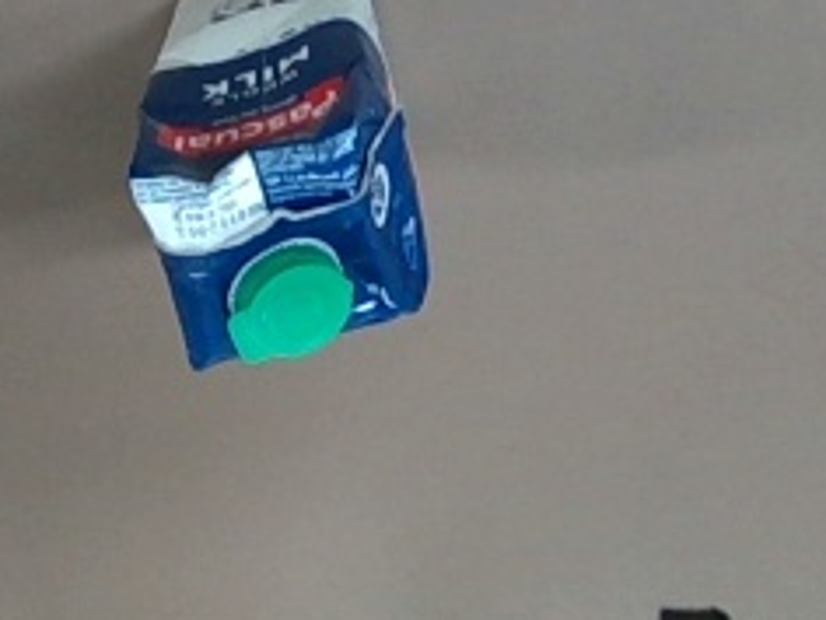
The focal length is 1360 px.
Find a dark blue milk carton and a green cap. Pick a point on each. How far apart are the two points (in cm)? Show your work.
Dark blue milk carton: pixel (274, 180), depth ≈ 35.6 cm
Green cap: pixel (288, 302), depth ≈ 36.4 cm
Gap in the image plane ≈ 3.3 cm
Depth gap = 36.4 - 35.6 = 0.8 cm
Straight-line distance = √(gap in the image plane² + depth gap²) = √(3.3² + 0.8²) = 3.4 cm
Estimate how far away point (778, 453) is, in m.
0.629
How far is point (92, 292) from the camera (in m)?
0.580
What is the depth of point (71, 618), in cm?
63.5
